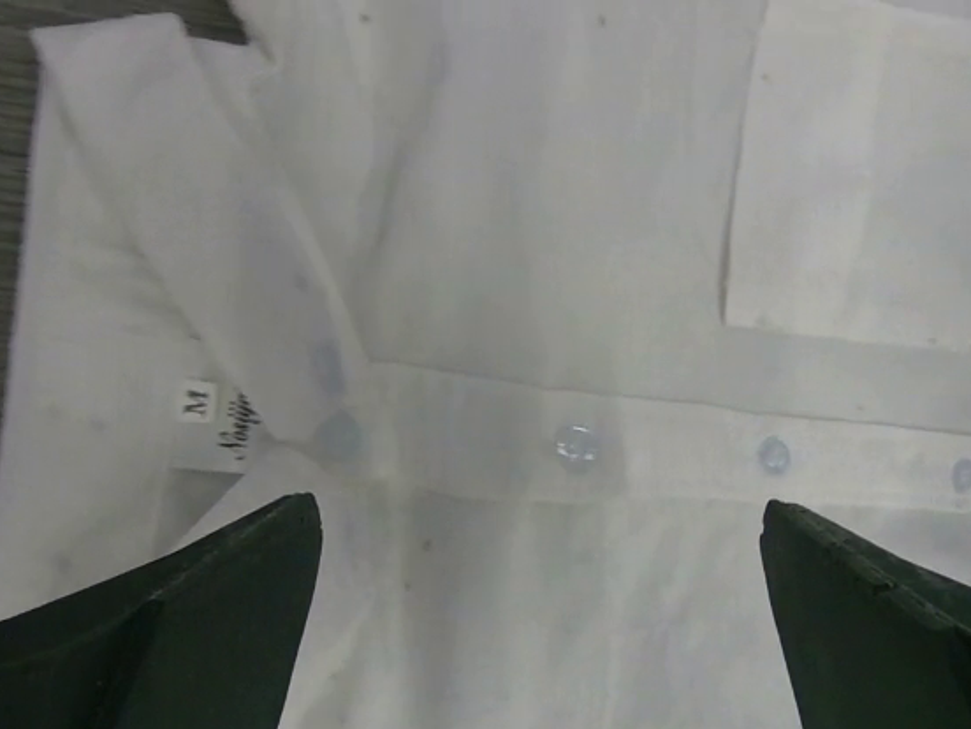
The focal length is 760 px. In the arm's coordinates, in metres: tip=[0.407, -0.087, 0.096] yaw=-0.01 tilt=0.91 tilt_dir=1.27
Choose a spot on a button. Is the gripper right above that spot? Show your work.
Button: at (773, 449)
Going straight down, the gripper lands at: (452, 484)
Offset right in the image ≈ 0.106 m
Offset up in the image ≈ 0.008 m
Image right, in the arm's axes = (cos(yaw), sin(yaw)) = (cos(-0.01), sin(-0.01)) = (1.000, -0.010)
Image up, in the arm's axes = (-sin(yaw), cos(yaw)) = (0.010, 1.000)
Move = offset right × image right + offset up × image up = 0.106 × (1.000, -0.010) + 0.008 × (0.010, 1.000) = (0.106, 0.007) m
Goal = tip + move = (0.407, -0.087) + (0.106, 0.007) = (0.513, -0.080) m
Distance to move = √(0.106² + 0.007²) = 0.106 m
Lined up (within 0.02 m)? 0.106 ≥ 0.02, so no
